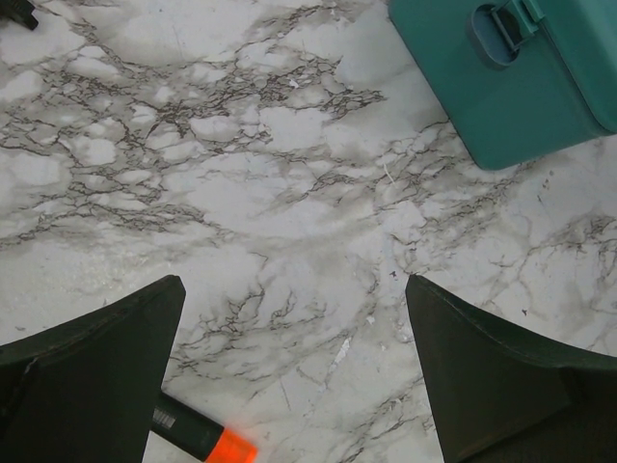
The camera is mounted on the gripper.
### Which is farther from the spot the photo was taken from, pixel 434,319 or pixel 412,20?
Pixel 412,20.

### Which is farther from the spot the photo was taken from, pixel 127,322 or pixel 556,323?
Pixel 556,323.

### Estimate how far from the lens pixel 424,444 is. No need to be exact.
0.34 meters.

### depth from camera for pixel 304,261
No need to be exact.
0.33 meters.

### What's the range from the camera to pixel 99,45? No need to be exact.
0.30 meters.

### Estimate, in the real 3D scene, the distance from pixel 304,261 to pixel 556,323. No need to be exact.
0.28 meters.

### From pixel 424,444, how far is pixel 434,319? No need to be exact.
0.28 meters.

